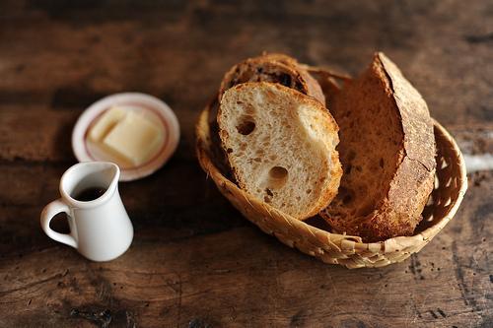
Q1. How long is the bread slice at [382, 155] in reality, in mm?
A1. 149mm

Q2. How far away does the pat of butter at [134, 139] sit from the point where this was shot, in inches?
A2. 29in

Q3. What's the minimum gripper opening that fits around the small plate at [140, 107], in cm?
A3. 10cm

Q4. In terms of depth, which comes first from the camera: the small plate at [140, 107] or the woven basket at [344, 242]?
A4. the woven basket

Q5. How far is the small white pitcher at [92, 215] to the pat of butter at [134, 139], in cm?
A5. 13cm

